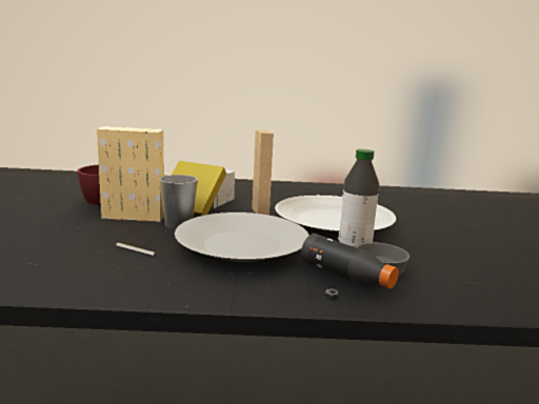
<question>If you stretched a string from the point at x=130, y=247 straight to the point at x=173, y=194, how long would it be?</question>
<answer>13.2cm</answer>
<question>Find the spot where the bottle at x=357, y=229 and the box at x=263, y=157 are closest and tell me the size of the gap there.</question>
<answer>19.6cm</answer>
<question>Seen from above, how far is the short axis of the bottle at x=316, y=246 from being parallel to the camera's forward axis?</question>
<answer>43°</answer>
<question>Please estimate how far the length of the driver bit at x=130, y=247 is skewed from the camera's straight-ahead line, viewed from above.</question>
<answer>65°</answer>
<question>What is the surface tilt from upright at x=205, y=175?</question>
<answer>48°</answer>
